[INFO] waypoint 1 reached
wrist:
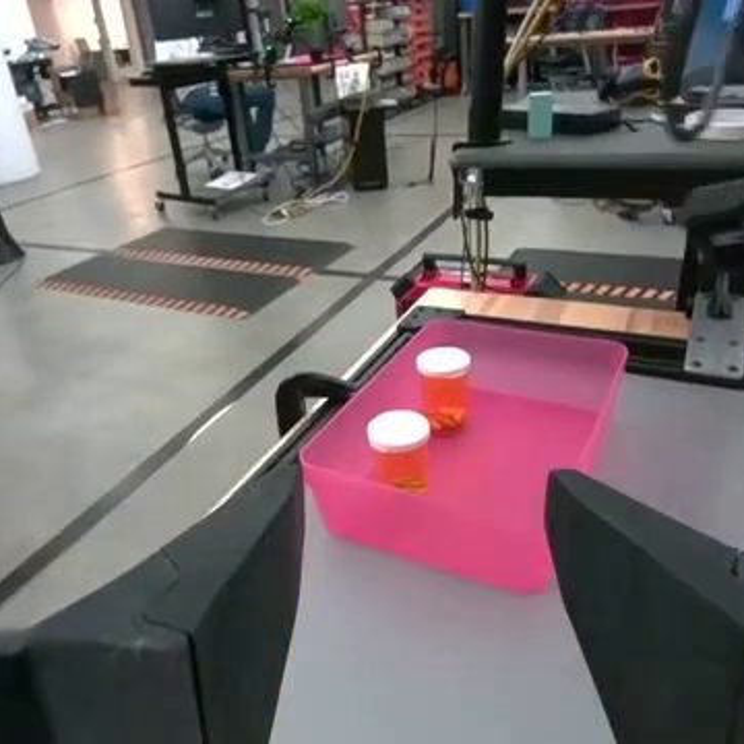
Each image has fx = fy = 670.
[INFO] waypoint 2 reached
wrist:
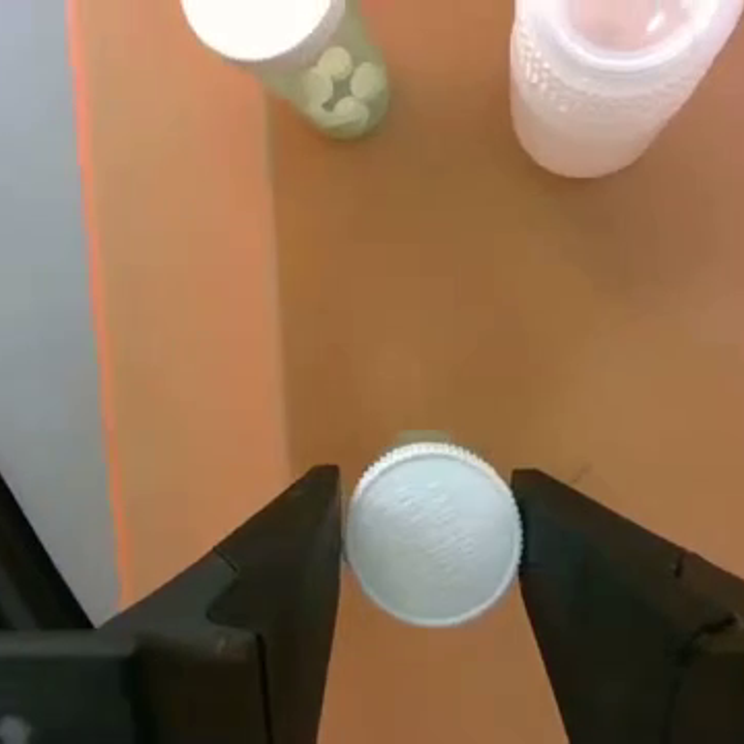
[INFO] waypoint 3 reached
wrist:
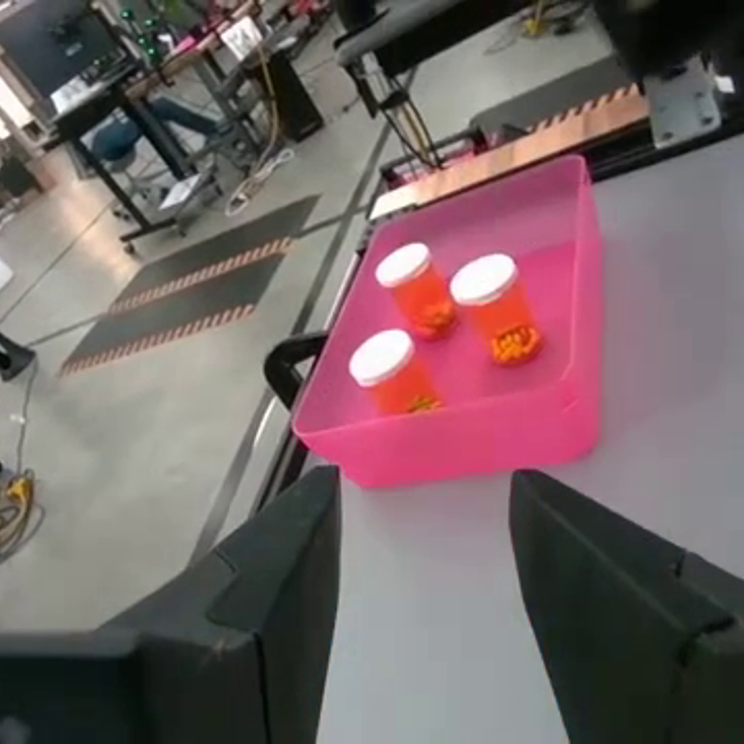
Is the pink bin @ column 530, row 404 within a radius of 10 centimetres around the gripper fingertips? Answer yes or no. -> no
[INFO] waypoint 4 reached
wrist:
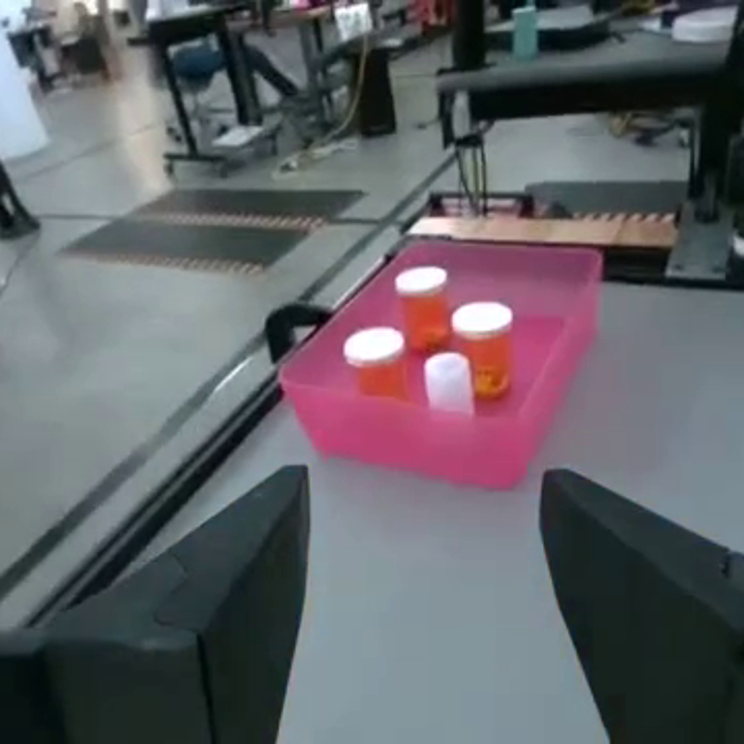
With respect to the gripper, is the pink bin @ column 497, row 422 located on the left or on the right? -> right
